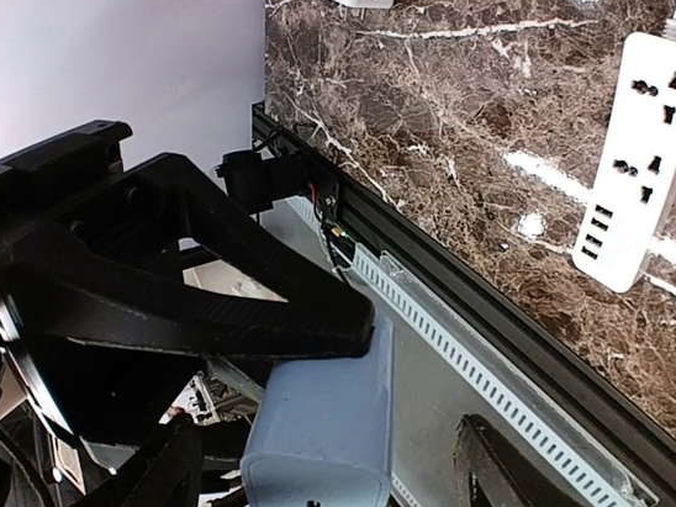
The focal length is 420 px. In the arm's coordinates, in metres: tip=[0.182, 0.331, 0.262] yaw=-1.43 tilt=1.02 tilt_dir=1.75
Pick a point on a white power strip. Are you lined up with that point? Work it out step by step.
White power strip: at (637, 162)
Going straight down, the gripper lands at: (654, 219)
Offset right in the picture ≈ -0.021 m
Offset up in the picture ≈ 0.029 m
Picture right, in the arm's axes = (cos(yaw), sin(yaw)) = (cos(-1.43), sin(-1.43)) = (0.140, -0.990)
Picture up, in the arm's axes = (-sin(yaw), cos(yaw)) = (0.990, 0.140)
Move = offset right * picture right + offset up * picture up = -0.021 * (0.140, -0.990) + 0.029 * (0.990, 0.140) = (0.026, 0.025) m
New position = tip + move = (0.182, 0.331) + (0.026, 0.025) = (0.208, 0.356) m
Length of the move = sqrt(0.026^2 + 0.025^2) = 0.036 m
Lined up (within 0.02 m)? 0.036 >= 0.02, so no
